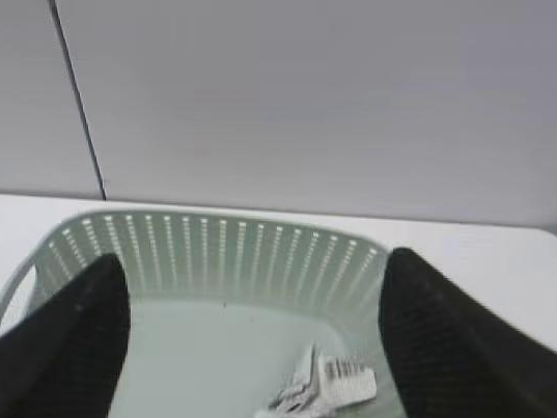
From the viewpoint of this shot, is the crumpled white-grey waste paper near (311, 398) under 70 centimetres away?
yes
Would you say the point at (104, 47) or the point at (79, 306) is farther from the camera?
the point at (104, 47)
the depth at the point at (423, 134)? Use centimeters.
33.9 centimetres
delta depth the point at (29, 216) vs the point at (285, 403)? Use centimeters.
7.8 centimetres
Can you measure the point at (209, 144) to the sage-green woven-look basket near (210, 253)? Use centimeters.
7.9 centimetres
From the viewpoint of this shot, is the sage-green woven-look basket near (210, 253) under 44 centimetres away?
yes
